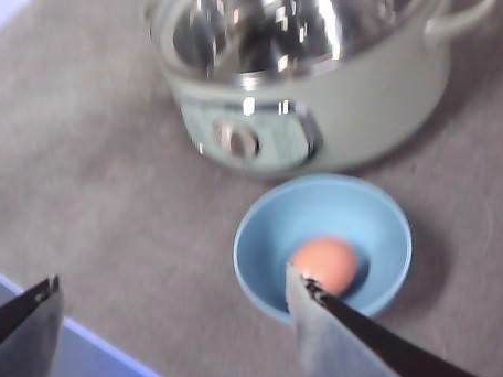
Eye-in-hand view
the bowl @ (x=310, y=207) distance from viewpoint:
39.8 centimetres
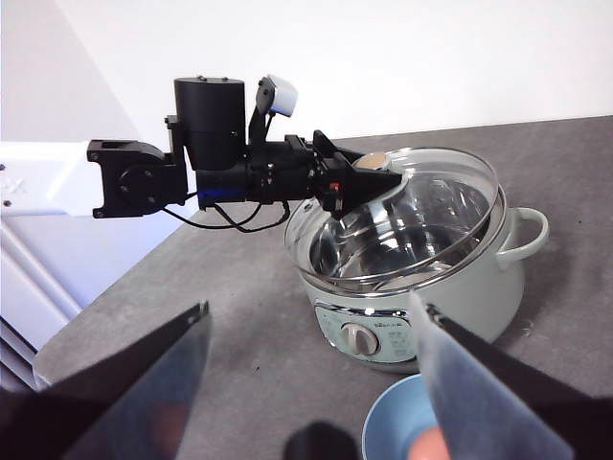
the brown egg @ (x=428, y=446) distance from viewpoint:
36.8 centimetres
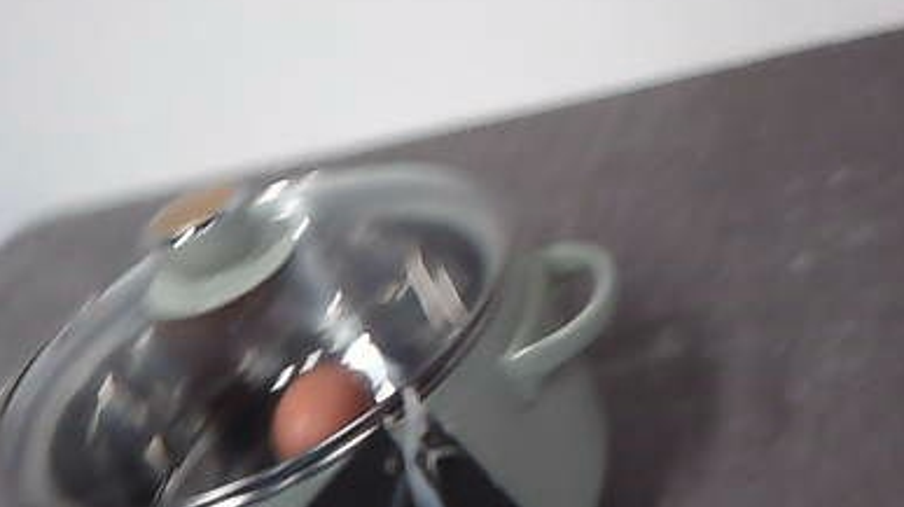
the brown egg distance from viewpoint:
46.9 centimetres
